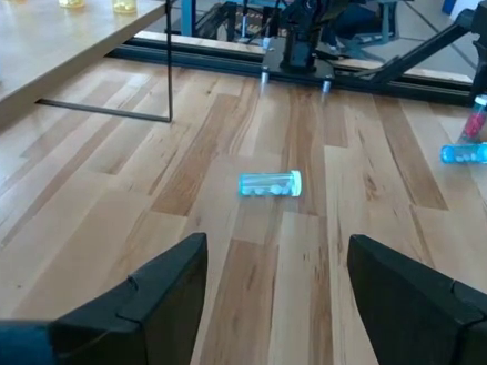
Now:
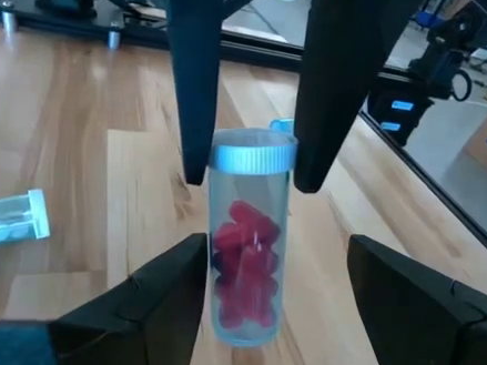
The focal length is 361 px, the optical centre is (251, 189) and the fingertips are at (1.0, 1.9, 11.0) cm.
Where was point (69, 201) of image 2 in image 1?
[306, 180]
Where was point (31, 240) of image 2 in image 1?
[289, 196]
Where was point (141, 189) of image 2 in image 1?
[345, 180]
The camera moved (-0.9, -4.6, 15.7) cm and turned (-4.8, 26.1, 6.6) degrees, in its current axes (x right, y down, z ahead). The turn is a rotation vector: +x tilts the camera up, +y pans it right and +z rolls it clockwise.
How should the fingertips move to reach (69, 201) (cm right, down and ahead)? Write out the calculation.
Same point in image 1: (306, 180)
Lens distortion: small
Without the rotation = (306, 180) rotated by (4.8, -26.1, -6.6) degrees = (134, 152)
Parallax in x = 134 - 69 = 65 px
Pixels from centre = 134 - 251 = -117 px
Depth = (focal length × move right - pixels from centre × move ahead) / parallax = (361 × (-0.9) - (-117) × 15.7) / 65 = (-324.9 - (-1836.9)) / 65 = 1512 / 65 = 23.3 cm
Right of the camera = (x - centre x) × depth / focal length = (69 - 251) × 23.3 / 361 = -11.7 cm
Down from the camera = (y - centre y) × depth / focal length = (201 - 189) × 23.3 / 361 = 0.8 cm
From the fingertips = (right, down, depth) - fingertips = (-11.7, 0.8, 23.3) - (1.0, 1.9, 11.0) = (-12.7, -1.1, 12.3) cm
Is that point where the fingertips would close? no
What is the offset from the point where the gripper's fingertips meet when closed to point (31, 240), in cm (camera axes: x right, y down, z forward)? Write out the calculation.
Same point in image 1: (289, 196)
Lens distortion: small
Without the rotation = (289, 196) rotated by (4.8, -26.1, -6.6) degrees = (118, 170)
Parallax in x = 118 - 31 = 87 px
Pixels from centre = 118 - 251 = -133 px
Depth = (focal length × move right - pixels from centre × move ahead) / parallax = (361 × (-0.9) - (-133) × 15.7) / 87 = (-324.9 - (-2088.1)) / 87 = 1763.2 / 87 = 20.3 cm
Right of the camera ≈ -12.6 cm
Down from the camera ≈ 2.9 cm
From the fingertips = (right, down, depth) - fingertips = (-12.6, 2.9, 20.3) - (1.0, 1.9, 11.0) = (-13.6, 1.0, 9.3) cm
Is that point where the fingertips would close? no
